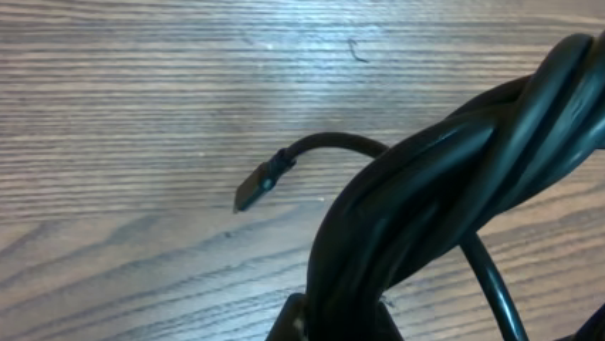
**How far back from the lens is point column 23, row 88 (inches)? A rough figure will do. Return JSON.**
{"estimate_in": 9}

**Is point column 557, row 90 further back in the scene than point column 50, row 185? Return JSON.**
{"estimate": false}

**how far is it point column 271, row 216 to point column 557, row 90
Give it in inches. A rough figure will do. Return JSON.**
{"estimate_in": 7}

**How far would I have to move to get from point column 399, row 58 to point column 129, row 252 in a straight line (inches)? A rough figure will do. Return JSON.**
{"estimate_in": 6}

